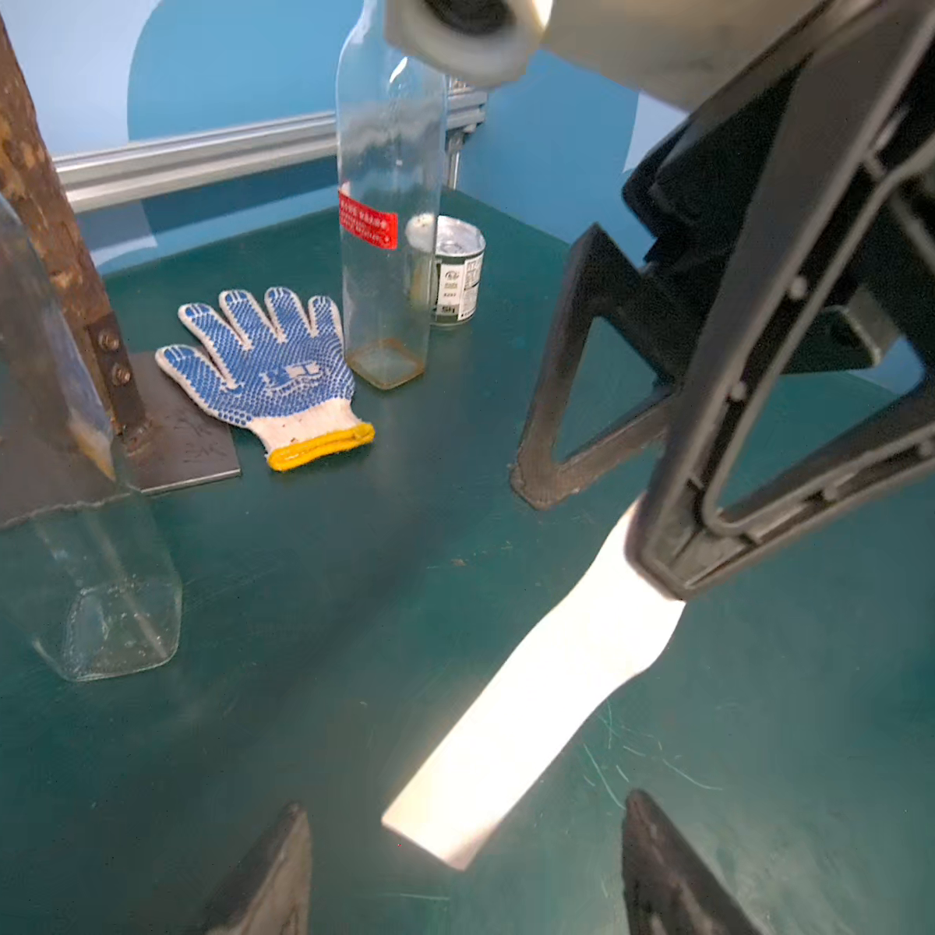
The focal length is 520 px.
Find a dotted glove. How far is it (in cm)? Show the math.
Location: (269, 372)
Endpoints: (192, 399), (342, 353)
Size in pixels = sqrt((342 - 192)^2 + (399 - 353)^2) = 157 px
True size ≈ 10.8 cm
Depth = focal length * true size / size in pixels = 520 * 10.8 / 157 = 35.8 cm
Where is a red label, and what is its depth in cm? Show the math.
Location: (389, 242)
Endpoints: (340, 208), (397, 236)
Size in pixels = sqrt((397 - 340)^2 + (236 - 208)^2) = 64 px
True size ≈ 4.2 cm
Depth = focal length * true size / size in pixels = 520 * 4.2 / 64 = 34.1 cm
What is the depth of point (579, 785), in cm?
24.7
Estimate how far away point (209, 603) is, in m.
0.274
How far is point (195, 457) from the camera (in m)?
0.326
